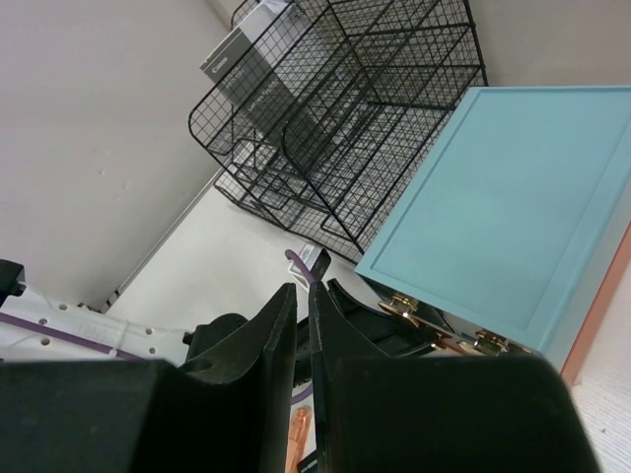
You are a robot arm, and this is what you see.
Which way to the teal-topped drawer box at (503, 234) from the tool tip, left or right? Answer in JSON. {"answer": "right"}
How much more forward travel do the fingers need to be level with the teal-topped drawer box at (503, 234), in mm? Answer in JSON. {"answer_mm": 109}
